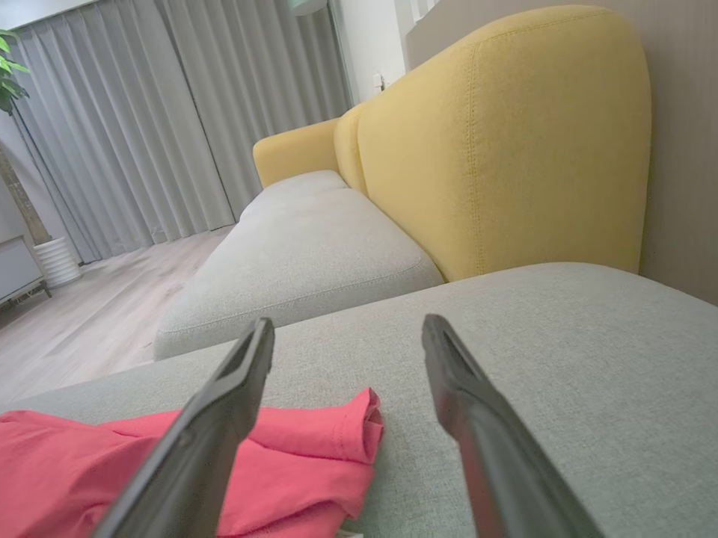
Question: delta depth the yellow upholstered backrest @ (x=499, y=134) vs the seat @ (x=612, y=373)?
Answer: 27 cm

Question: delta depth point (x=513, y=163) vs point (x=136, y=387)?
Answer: 16 cm

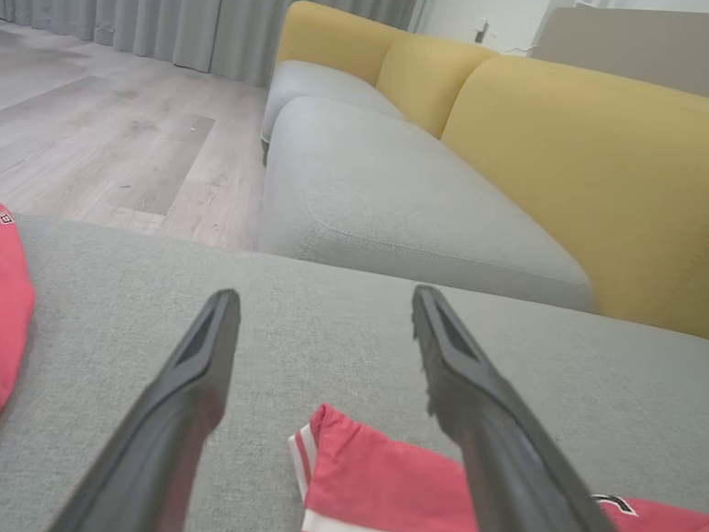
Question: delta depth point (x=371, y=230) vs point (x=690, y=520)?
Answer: 41 cm

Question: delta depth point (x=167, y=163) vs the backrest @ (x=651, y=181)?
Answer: 76 cm

